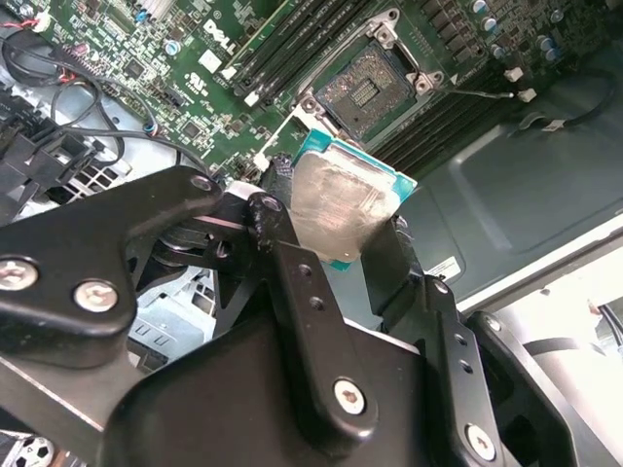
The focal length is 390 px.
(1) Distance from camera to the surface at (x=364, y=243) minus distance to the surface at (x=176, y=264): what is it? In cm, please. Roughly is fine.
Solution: 4 centimetres.
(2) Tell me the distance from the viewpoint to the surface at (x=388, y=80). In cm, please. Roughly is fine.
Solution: 28 centimetres.
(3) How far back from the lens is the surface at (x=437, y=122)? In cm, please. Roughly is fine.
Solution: 30 centimetres.
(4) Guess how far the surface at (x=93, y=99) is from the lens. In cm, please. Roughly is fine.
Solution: 30 centimetres.
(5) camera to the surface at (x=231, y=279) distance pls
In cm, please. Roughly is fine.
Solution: 11 centimetres.
